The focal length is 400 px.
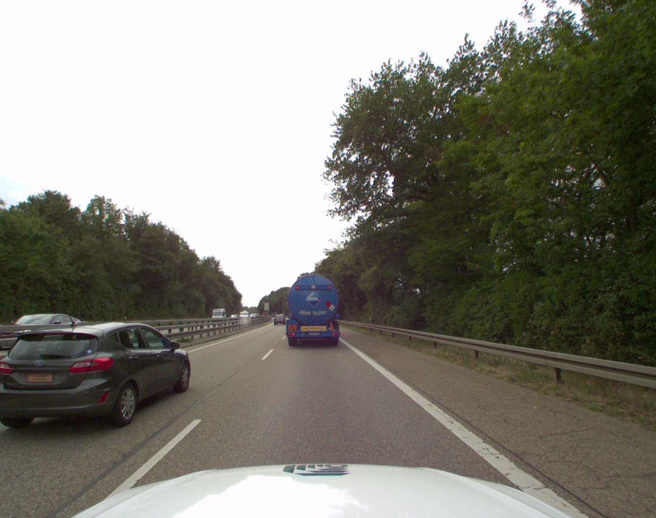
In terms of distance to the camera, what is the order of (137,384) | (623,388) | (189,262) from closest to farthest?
(137,384), (623,388), (189,262)

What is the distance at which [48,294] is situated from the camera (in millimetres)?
34815

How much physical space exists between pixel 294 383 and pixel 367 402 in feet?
8.19

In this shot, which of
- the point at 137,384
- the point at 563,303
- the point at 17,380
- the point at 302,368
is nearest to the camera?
the point at 17,380

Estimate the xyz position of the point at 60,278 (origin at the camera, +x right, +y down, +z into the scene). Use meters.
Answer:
(-26.58, 2.00, 38.34)

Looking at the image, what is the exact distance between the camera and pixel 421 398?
273 inches

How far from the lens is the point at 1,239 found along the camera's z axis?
3089 centimetres

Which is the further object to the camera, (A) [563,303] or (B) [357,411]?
(A) [563,303]

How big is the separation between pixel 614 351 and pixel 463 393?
463cm

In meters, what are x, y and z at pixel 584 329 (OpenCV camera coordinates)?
(6.74, 1.88, 10.64)

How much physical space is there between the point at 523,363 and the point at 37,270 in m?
38.3

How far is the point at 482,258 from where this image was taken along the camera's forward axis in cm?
2088

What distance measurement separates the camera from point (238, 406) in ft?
21.0

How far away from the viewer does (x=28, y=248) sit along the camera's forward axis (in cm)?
3156

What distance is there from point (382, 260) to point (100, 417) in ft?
95.0

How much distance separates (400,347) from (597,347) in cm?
837

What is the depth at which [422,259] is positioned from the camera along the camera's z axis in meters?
23.1

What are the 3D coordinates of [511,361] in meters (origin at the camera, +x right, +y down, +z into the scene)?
(4.99, 2.80, 10.80)

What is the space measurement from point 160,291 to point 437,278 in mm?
63706

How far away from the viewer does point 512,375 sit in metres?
9.00

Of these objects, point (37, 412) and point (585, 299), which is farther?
point (585, 299)

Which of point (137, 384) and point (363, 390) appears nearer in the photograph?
point (137, 384)

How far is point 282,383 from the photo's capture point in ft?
27.8
